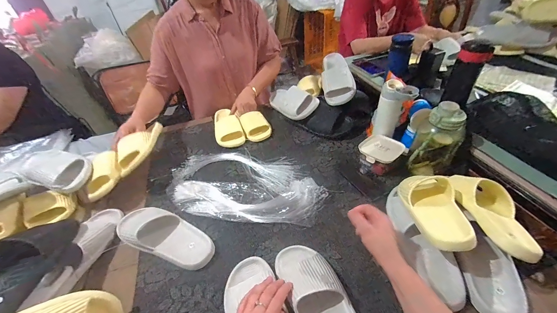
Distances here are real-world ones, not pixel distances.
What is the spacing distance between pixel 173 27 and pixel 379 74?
805mm

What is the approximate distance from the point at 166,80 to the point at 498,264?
3.688ft

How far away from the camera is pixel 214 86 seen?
988 millimetres

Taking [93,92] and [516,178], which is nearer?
[516,178]

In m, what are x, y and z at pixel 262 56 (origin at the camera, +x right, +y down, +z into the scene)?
(-0.067, -0.422, 1.003)

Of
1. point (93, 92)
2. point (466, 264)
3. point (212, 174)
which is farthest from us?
point (93, 92)

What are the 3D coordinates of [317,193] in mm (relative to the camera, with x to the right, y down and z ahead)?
(107, 101, 652)

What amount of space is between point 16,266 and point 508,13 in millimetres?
1810

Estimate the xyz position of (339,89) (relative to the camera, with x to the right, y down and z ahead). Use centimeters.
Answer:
(22.2, -24.5, 87.2)

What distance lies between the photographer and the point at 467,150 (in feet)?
2.041

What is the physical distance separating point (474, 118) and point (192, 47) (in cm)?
97.1

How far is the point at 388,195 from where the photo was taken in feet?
2.054

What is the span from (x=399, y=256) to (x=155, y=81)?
0.982 m

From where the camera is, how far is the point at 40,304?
448mm

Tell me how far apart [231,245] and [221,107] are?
63.9cm

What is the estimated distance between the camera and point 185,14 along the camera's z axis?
869 mm

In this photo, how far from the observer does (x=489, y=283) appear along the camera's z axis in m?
0.457

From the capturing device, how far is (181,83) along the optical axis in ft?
3.157

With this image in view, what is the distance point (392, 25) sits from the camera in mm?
1323

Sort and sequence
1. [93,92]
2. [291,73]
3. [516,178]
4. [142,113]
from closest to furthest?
1. [516,178]
2. [142,113]
3. [93,92]
4. [291,73]

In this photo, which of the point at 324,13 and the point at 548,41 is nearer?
the point at 548,41

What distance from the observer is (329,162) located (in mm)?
767

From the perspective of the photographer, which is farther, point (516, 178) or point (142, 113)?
point (142, 113)
